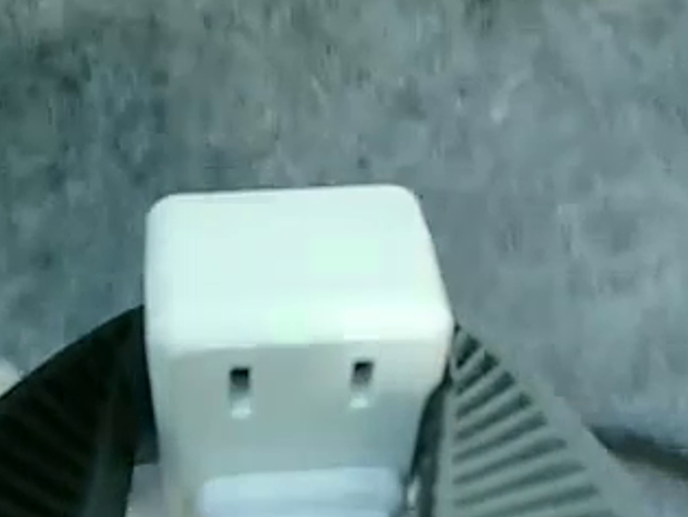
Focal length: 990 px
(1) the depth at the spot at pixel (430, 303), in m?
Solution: 0.108 m.
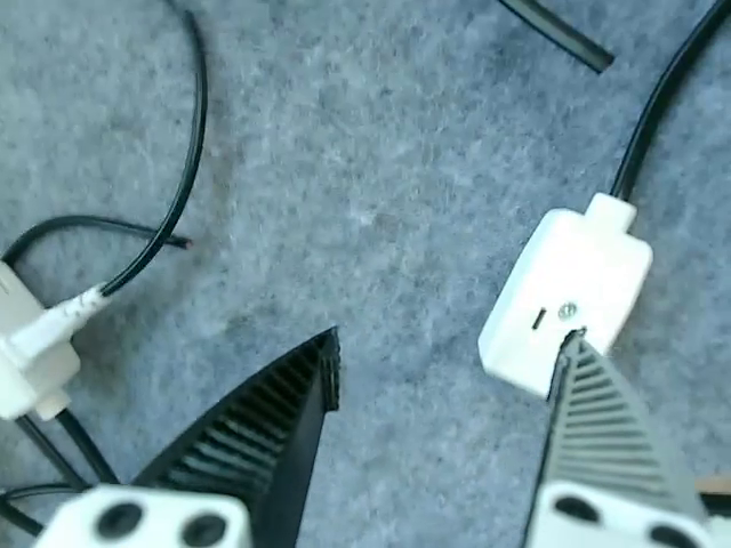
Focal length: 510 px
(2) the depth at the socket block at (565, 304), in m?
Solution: 0.139 m.
